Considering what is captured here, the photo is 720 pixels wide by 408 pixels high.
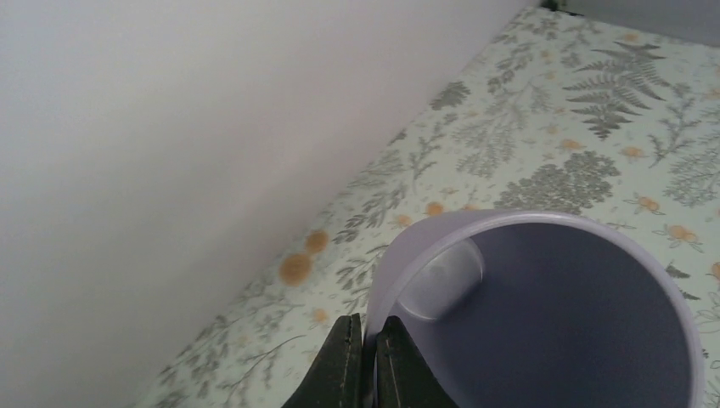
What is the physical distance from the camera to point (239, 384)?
37.8 centimetres

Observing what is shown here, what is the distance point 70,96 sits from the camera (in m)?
0.228

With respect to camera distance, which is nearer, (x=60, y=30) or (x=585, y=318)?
(x=585, y=318)

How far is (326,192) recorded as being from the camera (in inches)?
17.73

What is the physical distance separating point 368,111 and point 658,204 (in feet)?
0.999

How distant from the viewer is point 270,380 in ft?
1.217

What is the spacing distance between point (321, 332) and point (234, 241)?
0.432 feet

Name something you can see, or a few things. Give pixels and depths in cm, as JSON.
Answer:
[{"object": "lavender tumbler", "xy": [553, 323], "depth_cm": 12.1}, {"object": "grey back wall", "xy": [170, 127], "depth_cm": 28.0}]

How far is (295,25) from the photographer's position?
30.6 centimetres

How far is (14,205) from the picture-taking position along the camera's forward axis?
237 mm

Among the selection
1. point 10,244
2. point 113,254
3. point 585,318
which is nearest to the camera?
point 585,318

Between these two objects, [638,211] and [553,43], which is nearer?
[638,211]

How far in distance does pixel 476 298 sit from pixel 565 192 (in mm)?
278

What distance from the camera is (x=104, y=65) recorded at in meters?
0.231

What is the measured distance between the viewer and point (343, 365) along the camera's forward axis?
0.066m

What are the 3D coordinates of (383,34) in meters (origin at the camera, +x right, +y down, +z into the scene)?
(0.023, -0.174, 0.379)

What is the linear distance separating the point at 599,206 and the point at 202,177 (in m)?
0.378

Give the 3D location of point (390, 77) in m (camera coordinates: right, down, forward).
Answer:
(0.034, -0.144, 0.422)
